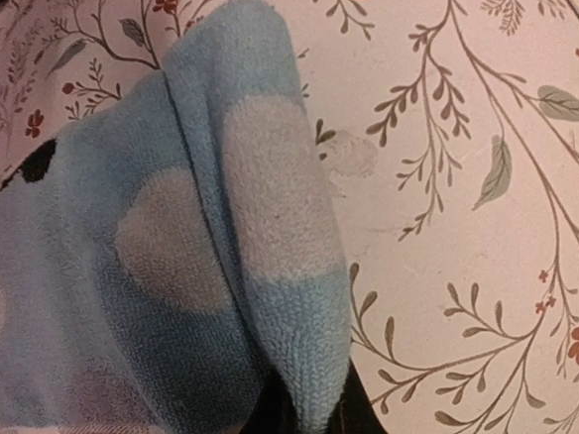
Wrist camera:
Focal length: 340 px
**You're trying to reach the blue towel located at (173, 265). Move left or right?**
Should be left.

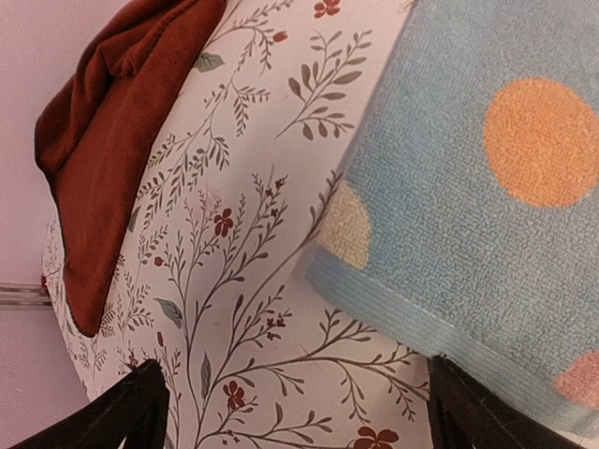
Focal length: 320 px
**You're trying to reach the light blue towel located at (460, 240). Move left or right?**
Should be right.

